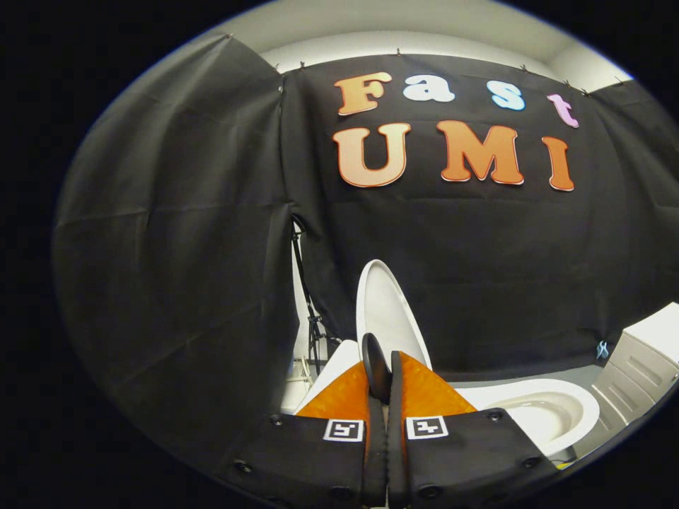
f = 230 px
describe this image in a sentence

A fisheye view from a gripper with orange fingers, facing a raised white oval panel and a white basin-like shape, with black curtains and colourful letters behind.

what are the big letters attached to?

They're on the black curtain at the back.

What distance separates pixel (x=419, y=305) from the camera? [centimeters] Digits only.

101.6

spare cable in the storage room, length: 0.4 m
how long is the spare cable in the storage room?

0.4 m

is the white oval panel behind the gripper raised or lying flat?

It's raised, standing close to upright.

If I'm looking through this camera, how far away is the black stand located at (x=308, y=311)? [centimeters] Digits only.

124.5

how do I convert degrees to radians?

Multiply the degrees by pi and divide by 180.

